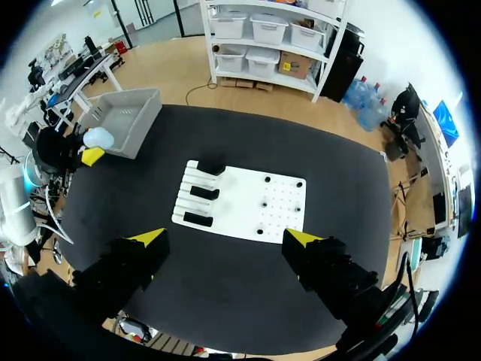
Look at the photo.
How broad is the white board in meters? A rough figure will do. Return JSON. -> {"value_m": 0.15}
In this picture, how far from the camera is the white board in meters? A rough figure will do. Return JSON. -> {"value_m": 0.34}
